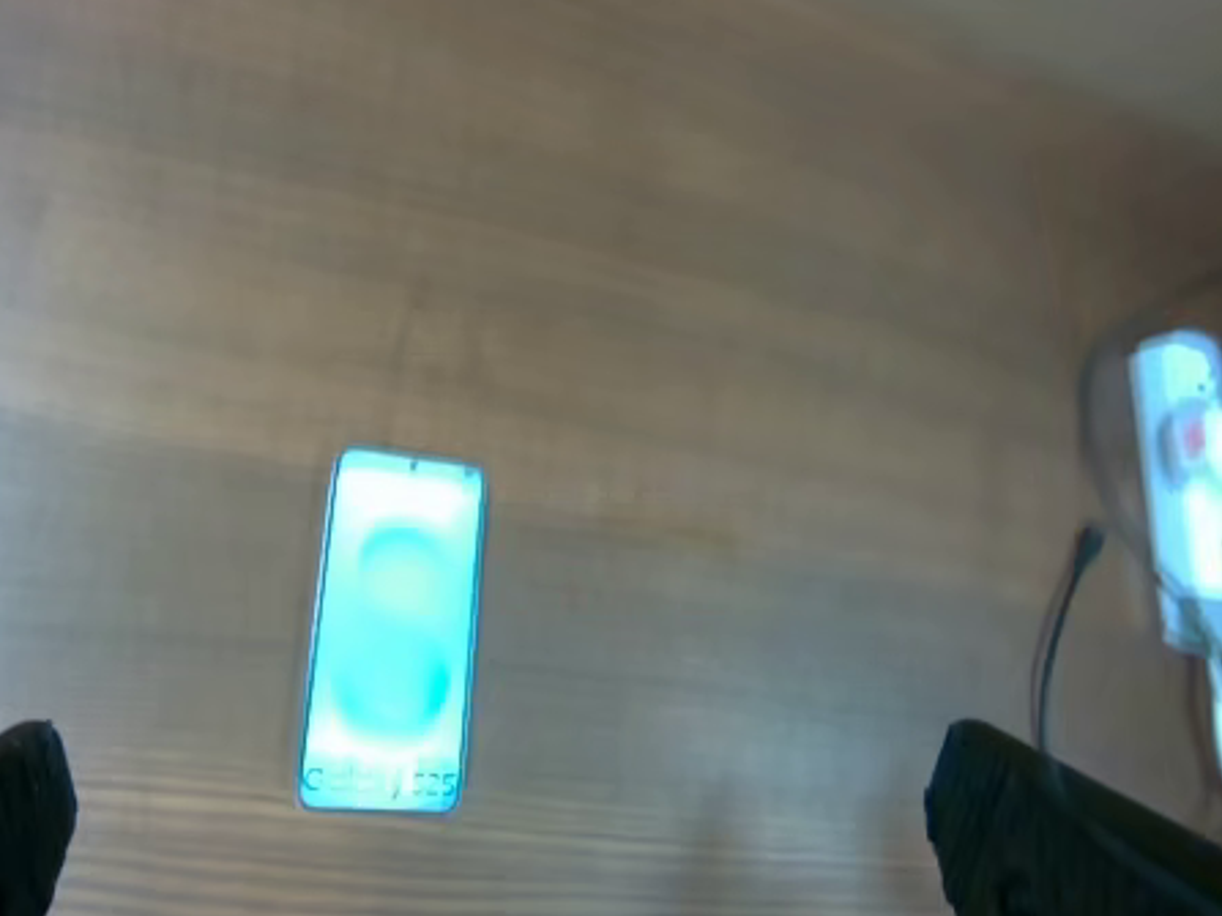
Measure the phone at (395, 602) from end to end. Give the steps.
True span ≈ 15.3 cm
Endpoints: (378, 808), (409, 454)
Span in pixels = √((409 − 378)² + (808 − 454)²) = 355 px
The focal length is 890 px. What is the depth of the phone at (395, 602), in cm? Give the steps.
Depth = focal length × true span / span in pixels = 890 × 15.3 / 355 = 38.4 cm
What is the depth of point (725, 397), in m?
0.479
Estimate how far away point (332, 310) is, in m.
0.411
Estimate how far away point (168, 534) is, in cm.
36.4
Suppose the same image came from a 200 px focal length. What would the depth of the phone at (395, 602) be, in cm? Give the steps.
Depth = focal length × true span / span in pixels = 200 × 15.3 / 355 = 8.6 cm
